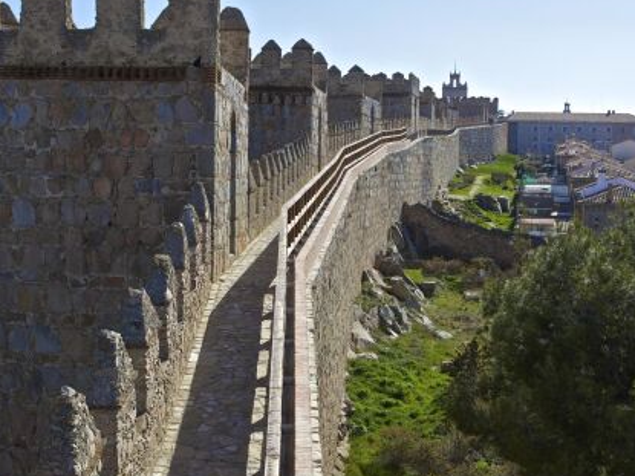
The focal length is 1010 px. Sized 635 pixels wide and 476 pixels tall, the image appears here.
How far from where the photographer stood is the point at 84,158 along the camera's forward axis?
1038cm

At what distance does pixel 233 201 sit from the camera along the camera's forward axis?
1289cm

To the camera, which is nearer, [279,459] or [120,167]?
[279,459]

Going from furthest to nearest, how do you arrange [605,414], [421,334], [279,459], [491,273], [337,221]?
1. [491,273]
2. [421,334]
3. [337,221]
4. [605,414]
5. [279,459]

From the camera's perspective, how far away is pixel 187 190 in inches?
417

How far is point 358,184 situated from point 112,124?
641 inches

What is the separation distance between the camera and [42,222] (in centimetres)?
1031

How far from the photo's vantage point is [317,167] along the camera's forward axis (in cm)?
2422

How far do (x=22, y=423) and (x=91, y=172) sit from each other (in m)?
2.61

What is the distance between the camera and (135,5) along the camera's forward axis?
10.5m

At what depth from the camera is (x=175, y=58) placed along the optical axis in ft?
34.7

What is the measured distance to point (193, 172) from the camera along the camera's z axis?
418 inches

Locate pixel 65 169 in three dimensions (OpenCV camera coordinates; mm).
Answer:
(-2589, -706, 10356)

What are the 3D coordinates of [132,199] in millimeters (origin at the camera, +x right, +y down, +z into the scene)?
(-1909, -394, 10417)

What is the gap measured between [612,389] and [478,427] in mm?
2509

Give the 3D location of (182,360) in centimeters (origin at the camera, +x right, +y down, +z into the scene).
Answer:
(-126, 114, 944)

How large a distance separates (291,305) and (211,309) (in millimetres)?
886

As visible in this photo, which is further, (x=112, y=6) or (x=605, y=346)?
(x=605, y=346)

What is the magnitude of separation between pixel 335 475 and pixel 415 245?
1014 inches

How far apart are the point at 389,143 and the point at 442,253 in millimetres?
5079

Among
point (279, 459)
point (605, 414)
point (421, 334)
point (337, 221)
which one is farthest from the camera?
point (421, 334)

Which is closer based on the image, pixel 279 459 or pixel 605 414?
pixel 279 459

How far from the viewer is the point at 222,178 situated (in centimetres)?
1160
